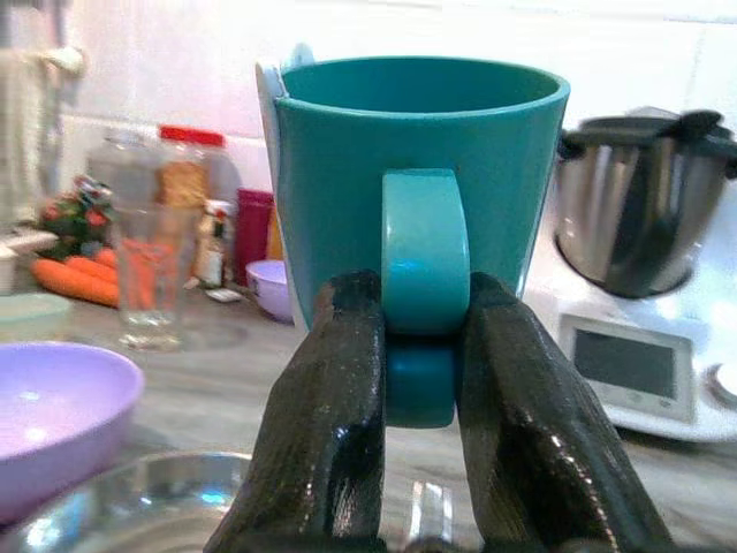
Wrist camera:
> Give me the range from the camera to pixel [23, 328].
Estimated at 417 mm.
> Any idea how far pixel [23, 328] is from pixel [32, 133]?
About 655 mm, straight-line.
> What is the depth value of pixel [693, 198]?
Somewhere near 466 mm.
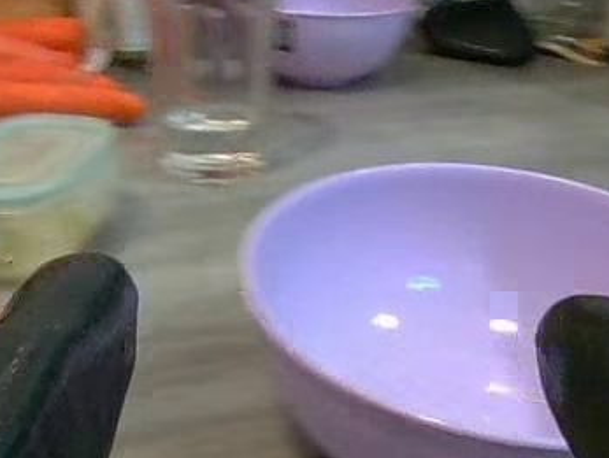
> Give me the range from the camera to pixel [513, 244].
Estimated at 256 mm.
> Any idea how far pixel [513, 244] is from pixel [395, 416]?
About 122 mm, straight-line.
> What is the depth value of pixel [64, 271]?
Somewhere near 93 mm.
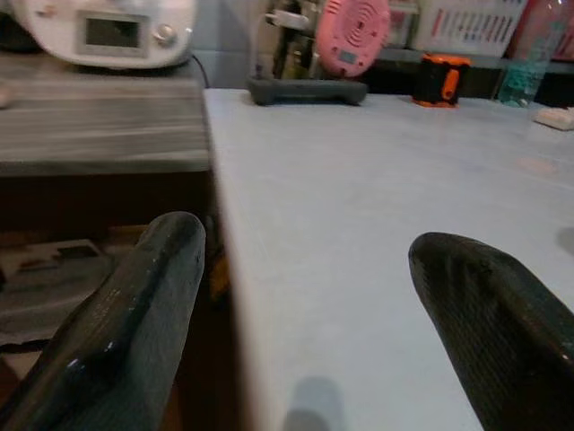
> Give me the range from the camera to pixel [305, 406].
Estimated at 154 mm.
> Any idea how far pixel [140, 248] is from pixel [264, 241]?
About 178 mm, straight-line.
> What is the depth value of pixel [140, 248]?
Somewhere near 78 mm.
